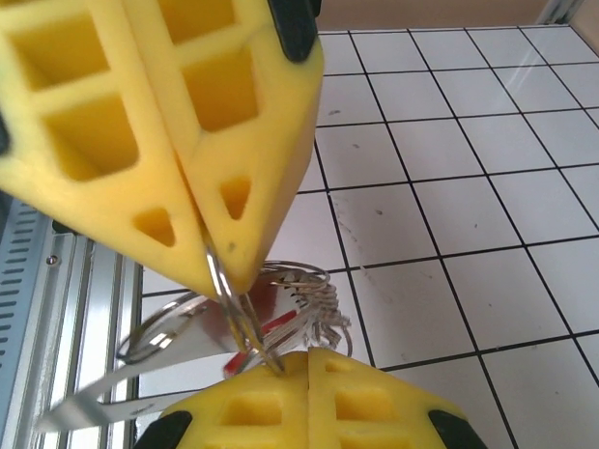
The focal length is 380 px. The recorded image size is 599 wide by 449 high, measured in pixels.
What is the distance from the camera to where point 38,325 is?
330 millimetres

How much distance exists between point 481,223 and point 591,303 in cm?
13.0

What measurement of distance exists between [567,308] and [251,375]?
412 mm

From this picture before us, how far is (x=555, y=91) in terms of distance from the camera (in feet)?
1.85

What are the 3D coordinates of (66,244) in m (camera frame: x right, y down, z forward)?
(-0.229, 0.020, 0.371)

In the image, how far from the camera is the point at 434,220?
42.2 centimetres

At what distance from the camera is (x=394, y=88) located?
0.54 m

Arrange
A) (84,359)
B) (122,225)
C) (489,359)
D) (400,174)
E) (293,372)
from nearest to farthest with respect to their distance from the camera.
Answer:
(122,225), (293,372), (84,359), (489,359), (400,174)

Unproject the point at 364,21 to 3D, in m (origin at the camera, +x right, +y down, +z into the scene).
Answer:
(0.110, -0.342, 0.644)

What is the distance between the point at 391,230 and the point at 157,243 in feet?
1.23

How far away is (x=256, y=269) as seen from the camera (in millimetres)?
61

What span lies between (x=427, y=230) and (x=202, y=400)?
0.38m

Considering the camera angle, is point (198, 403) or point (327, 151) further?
point (327, 151)

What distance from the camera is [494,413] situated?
0.32 meters

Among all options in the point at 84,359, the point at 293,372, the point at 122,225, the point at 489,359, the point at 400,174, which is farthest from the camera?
the point at 400,174

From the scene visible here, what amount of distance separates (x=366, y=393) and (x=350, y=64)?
22.11 inches

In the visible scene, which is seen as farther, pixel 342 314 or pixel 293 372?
pixel 342 314

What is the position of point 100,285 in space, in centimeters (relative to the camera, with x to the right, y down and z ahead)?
(-18.6, 5.7, 35.4)

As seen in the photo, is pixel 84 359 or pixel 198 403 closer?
pixel 198 403

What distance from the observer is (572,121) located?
53.0 centimetres

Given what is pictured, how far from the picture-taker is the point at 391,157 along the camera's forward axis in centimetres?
46.7

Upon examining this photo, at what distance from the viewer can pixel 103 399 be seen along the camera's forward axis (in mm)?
310
